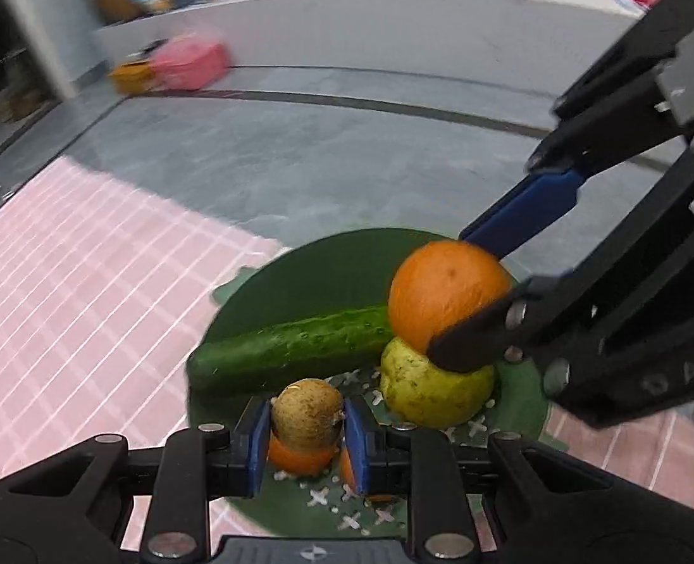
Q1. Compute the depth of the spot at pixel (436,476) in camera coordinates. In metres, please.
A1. 0.08

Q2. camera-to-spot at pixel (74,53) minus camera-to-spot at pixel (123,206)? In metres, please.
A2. 1.67

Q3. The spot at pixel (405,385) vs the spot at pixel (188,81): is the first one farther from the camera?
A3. no

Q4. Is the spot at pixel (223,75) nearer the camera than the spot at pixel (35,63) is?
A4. yes

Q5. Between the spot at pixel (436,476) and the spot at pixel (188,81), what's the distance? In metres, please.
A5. 1.96

